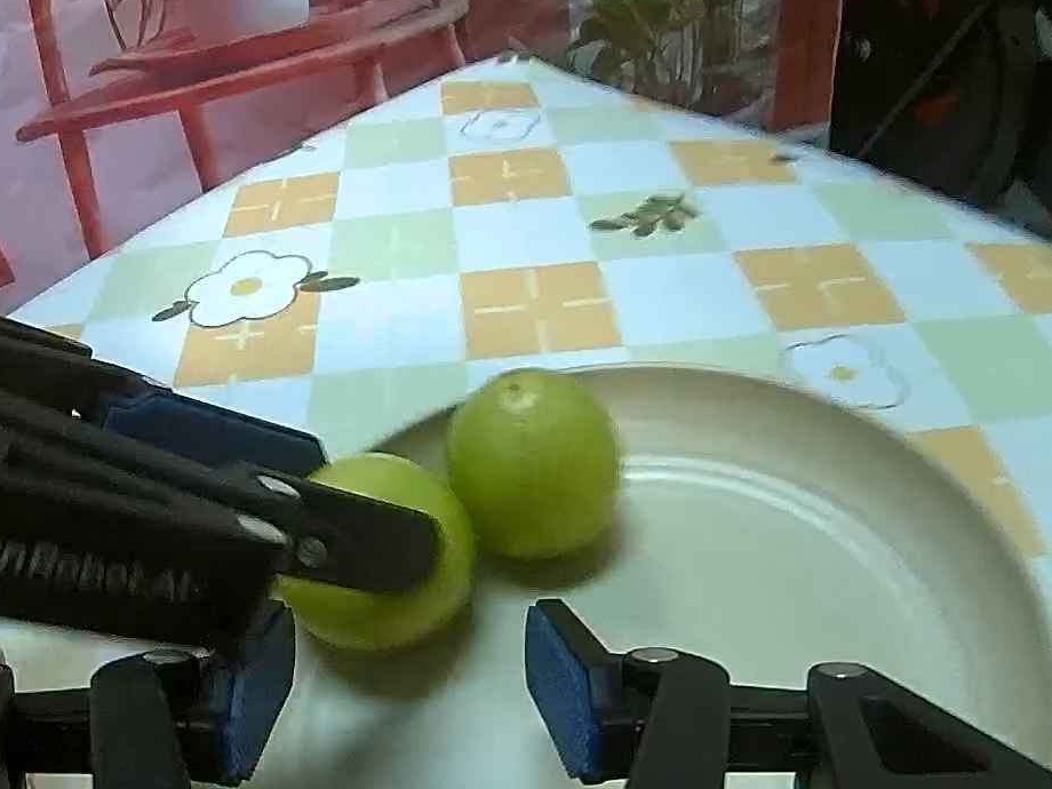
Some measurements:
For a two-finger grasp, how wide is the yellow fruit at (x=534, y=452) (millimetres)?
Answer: Around 41 mm.
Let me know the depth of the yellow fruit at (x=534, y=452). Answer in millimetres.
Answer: Around 197 mm.
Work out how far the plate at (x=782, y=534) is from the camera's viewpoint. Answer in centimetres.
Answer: Around 20.3 cm.
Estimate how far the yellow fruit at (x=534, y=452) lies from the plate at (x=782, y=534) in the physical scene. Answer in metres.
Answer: Around 0.071 m.
